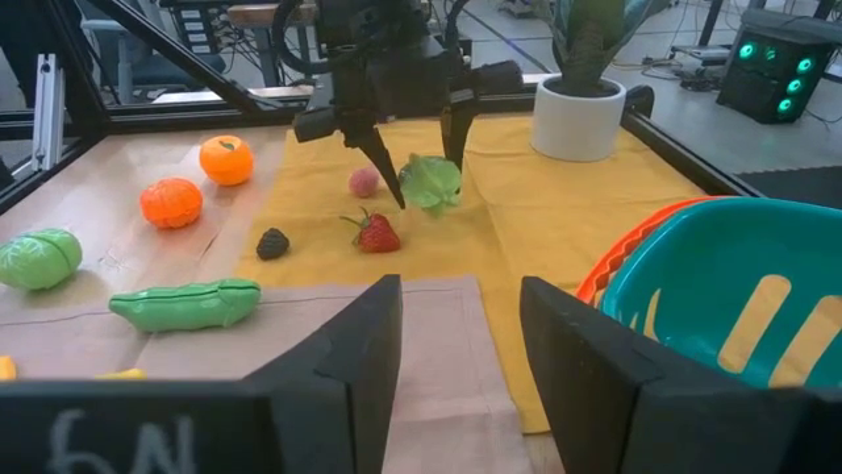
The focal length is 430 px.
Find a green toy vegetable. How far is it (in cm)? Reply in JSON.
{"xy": [191, 307], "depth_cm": 28.2}
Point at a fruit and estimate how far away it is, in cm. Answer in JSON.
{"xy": [226, 158], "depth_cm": 44.1}
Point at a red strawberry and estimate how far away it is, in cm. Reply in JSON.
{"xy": [378, 241], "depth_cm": 35.4}
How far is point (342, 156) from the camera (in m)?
0.518
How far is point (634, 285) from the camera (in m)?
0.203
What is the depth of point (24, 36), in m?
0.523
